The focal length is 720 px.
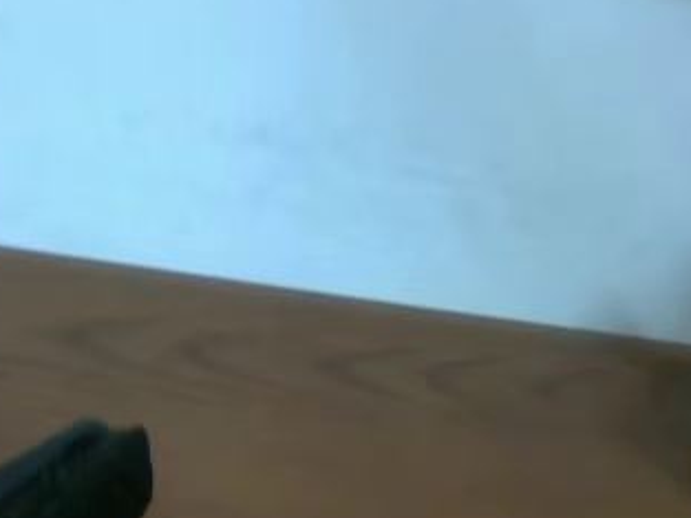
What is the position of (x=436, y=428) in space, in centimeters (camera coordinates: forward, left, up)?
(57.3, -7.3, -13.4)

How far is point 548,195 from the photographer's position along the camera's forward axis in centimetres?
66.3

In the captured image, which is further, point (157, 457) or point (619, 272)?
point (619, 272)

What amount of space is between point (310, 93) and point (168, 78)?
10.9 centimetres

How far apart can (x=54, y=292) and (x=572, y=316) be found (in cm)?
49.4

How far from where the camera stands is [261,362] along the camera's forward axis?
0.589 meters

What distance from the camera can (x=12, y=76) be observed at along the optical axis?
55.4 centimetres

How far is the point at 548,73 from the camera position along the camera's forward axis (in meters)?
0.596

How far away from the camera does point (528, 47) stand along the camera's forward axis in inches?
22.92

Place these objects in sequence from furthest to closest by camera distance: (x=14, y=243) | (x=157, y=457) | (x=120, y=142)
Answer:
(x=14, y=243)
(x=120, y=142)
(x=157, y=457)

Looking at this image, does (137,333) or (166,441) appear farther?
(137,333)

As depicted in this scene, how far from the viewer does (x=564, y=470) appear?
567 millimetres

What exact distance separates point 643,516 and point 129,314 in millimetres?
434

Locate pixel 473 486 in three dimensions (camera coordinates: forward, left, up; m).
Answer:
(0.530, -0.095, -0.166)

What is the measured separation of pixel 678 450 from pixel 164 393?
0.441 meters

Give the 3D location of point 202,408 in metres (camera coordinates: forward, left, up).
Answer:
(0.533, 0.100, -0.106)

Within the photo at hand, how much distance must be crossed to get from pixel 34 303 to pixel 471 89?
15.19 inches

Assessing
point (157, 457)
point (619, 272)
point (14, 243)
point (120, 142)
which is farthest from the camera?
point (619, 272)

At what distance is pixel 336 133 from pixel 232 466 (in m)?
0.274

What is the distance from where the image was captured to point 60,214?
0.618 m

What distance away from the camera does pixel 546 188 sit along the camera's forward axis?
2.159 feet

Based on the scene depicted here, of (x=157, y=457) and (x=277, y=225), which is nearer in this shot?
(x=157, y=457)

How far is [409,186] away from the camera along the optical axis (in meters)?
0.640
